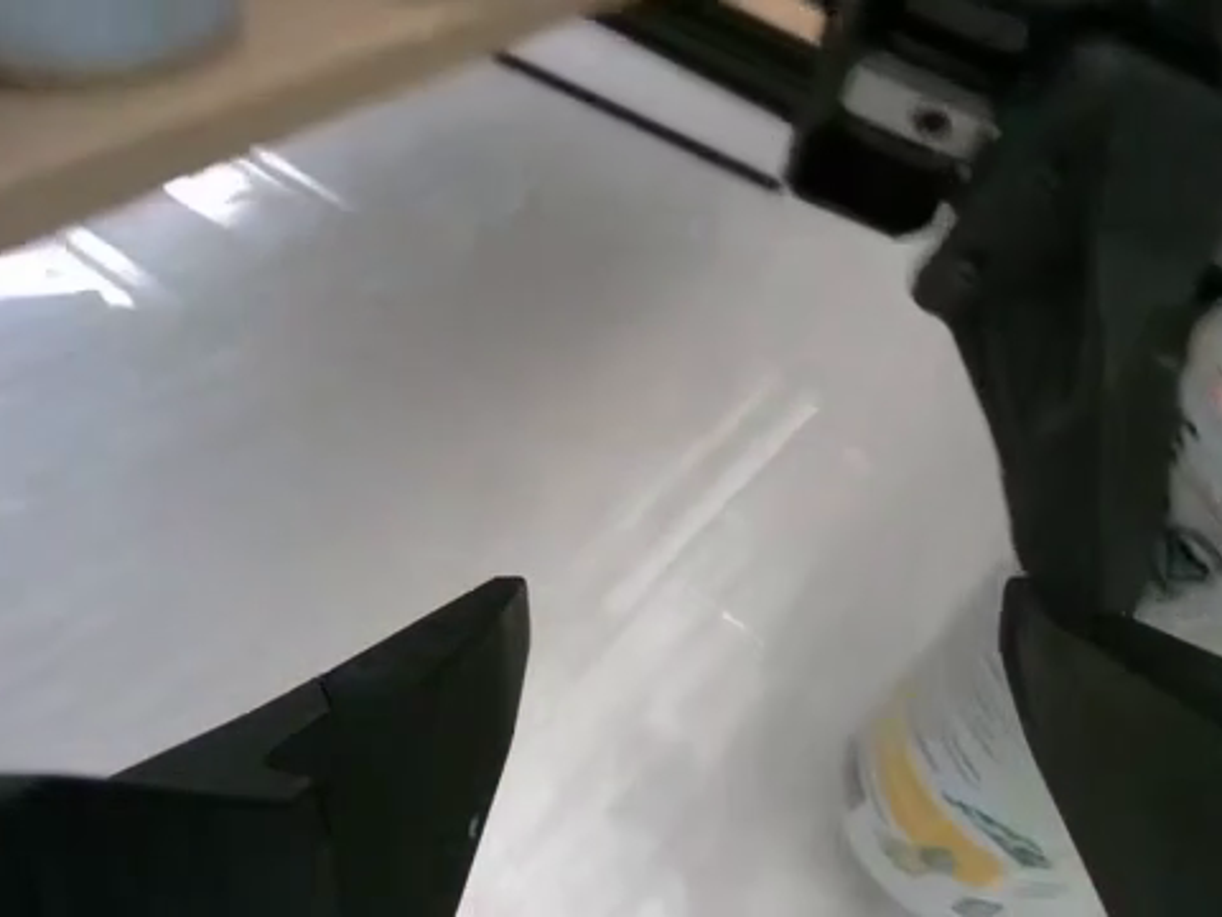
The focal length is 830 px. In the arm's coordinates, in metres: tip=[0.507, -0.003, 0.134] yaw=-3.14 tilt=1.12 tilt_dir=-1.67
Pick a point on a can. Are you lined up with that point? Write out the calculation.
Can: at (958, 790)
Going straight down, the gripper lands at: (615, 908)
Offset right in the picture ≈ 0.063 m
Offset up in the picture ≈ 0.008 m
Picture right, in the arm's axes = (cos(yaw), sin(yaw)) = (cos(-3.14), sin(-3.14)) = (-1.000, -0.002)
Picture up, in the arm's axes = (-sin(yaw), cos(yaw)) = (0.002, -1.000)
Move = offset right · picture right + offset up · picture up = 0.063 · (-1.000, -0.002) + 0.008 · (0.002, -1.000) = (-0.063, -0.008) m
Goal = tip + move = (0.507, -0.003) + (-0.063, -0.008) = (0.444, -0.011) m
Distance to move = √((-0.063)² + (-0.008)²) = 0.064 m
Lined up (within 0.02 m)? 0.064 ≥ 0.02, so no
